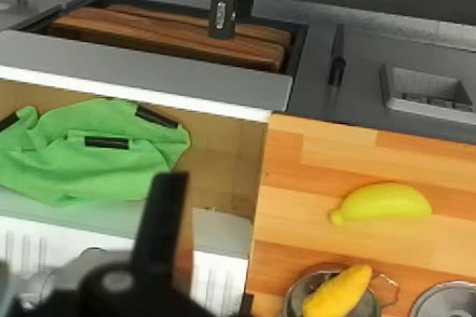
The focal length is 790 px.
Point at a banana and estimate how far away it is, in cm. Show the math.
Position in the image: (388, 200)
Edges: (341, 205), (426, 198)
Apparent span = sqrt((426 - 341)^2 + (205 - 198)^2) = 85 px
True span: about 8.0 cm
Depth = focal length * true span / apparent span = 790 * 8.0 / 85 = 74.4 cm
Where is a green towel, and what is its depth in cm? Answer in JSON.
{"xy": [76, 154], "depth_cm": 88.3}
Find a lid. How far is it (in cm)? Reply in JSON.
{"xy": [454, 316], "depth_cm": 78.5}
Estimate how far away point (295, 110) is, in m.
0.78
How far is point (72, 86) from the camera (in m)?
0.80
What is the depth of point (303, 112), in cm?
77.1
